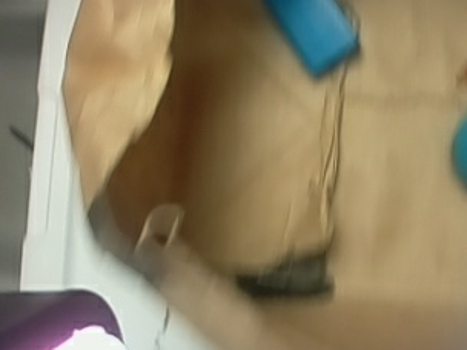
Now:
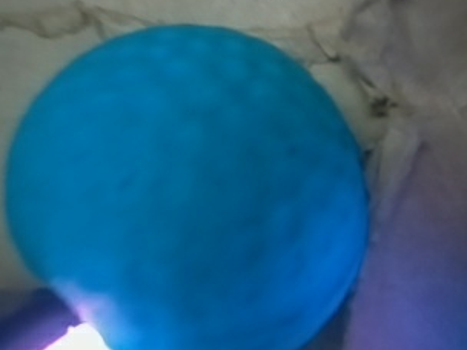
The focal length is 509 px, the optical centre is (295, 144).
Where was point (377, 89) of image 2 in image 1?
out of view
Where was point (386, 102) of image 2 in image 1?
out of view
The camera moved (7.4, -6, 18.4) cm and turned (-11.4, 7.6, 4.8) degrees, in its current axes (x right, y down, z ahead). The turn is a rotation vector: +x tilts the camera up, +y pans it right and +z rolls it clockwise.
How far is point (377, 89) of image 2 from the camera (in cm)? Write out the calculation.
Match in image 1: out of view, so can't triangulate
Depth by eye ≈ 7.2 cm
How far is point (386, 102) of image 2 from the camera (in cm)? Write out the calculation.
Match in image 1: out of view, so can't triangulate
Depth by eye ≈ 7.2 cm
